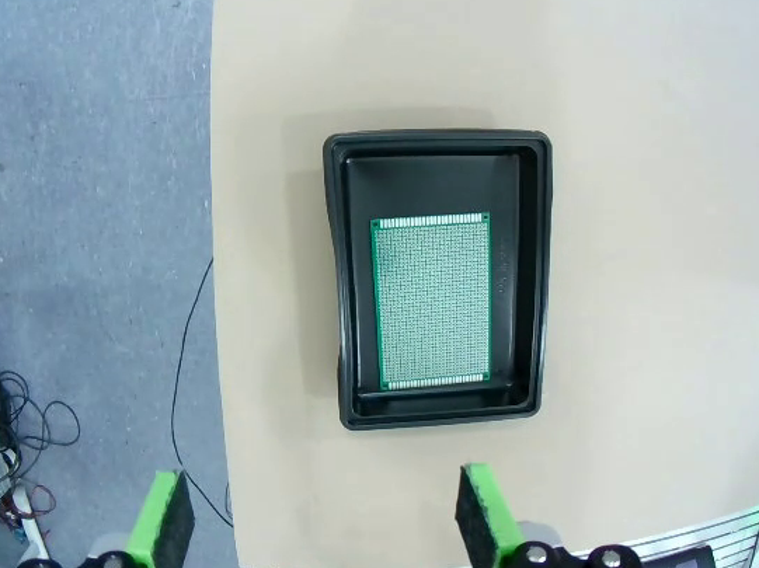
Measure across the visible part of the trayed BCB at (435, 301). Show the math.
True span ≈ 7.8 cm
Opposite edges: (376, 305), (490, 298)
Span in the image = sqrt((490 - 376)^2 + (305 - 298)^2) = 114 px
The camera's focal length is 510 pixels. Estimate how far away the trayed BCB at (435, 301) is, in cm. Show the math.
Distance = focal length * true span / span in the image = 510 * 7.8 / 114 = 34.9 cm
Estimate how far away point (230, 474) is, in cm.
37.6
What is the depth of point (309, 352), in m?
0.347
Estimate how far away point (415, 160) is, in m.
0.303
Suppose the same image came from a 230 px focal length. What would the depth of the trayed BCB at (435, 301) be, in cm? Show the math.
Distance = focal length * true span / span in the image = 230 * 7.8 / 114 = 15.7 cm
